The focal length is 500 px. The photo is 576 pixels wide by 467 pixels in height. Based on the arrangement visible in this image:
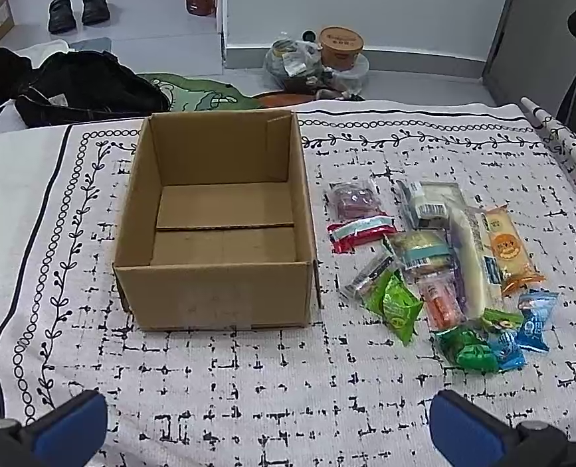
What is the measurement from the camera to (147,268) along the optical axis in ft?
1.135

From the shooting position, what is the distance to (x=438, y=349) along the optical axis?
0.421m

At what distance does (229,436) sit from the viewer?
0.359 m

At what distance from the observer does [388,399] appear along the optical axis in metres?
0.386

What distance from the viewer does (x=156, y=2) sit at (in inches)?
73.81

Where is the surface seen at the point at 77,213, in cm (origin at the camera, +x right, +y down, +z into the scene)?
(-23.0, -2.5, 50.8)

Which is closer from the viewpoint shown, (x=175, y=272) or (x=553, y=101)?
(x=175, y=272)

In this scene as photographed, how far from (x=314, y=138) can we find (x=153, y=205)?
218 mm

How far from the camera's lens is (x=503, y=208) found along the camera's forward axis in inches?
19.86

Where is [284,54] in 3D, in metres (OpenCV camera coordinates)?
(-0.009, -0.523, 1.372)

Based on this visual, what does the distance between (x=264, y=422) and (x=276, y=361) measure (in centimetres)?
5.5

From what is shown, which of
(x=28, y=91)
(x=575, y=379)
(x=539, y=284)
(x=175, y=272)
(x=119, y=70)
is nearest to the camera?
(x=175, y=272)

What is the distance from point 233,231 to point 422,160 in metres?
0.249

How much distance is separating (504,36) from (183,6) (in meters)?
1.228

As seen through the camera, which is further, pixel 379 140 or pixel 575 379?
pixel 379 140

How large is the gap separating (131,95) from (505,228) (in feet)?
3.324

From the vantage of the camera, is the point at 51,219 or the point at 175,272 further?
the point at 51,219

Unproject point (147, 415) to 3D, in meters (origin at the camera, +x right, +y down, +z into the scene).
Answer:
(-0.112, 0.144, 0.363)

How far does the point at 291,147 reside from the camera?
1.622 feet

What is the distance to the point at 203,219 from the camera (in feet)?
1.659

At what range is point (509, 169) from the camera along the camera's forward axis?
0.581 metres

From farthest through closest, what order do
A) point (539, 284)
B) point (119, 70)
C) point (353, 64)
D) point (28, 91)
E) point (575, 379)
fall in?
1. point (353, 64)
2. point (119, 70)
3. point (28, 91)
4. point (539, 284)
5. point (575, 379)

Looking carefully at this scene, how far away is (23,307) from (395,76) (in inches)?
56.90
